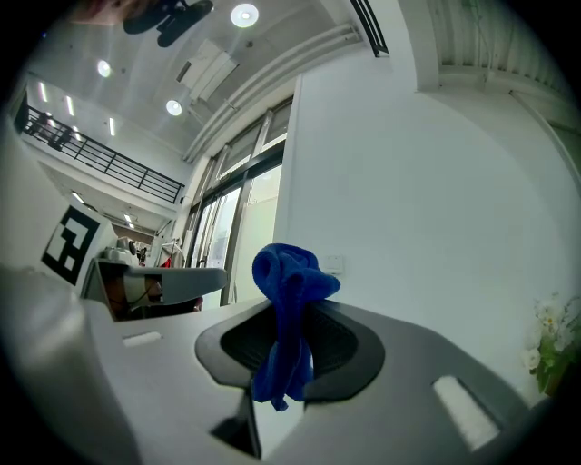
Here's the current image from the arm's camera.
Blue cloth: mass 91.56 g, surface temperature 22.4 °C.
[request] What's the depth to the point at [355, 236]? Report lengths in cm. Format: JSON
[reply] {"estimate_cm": 58.1}
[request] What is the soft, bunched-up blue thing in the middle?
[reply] It is a blue cloth.
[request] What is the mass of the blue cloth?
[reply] The blue cloth has a mass of 91.56 g.
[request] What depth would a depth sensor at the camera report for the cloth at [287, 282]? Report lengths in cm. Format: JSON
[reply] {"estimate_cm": 8.9}
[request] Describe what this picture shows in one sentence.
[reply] A gripper holds a bunched-up blue cloth in a bright white room with tall windows, a railing above, and a plant with white flowers at the right.
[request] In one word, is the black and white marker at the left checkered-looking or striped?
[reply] Checkered
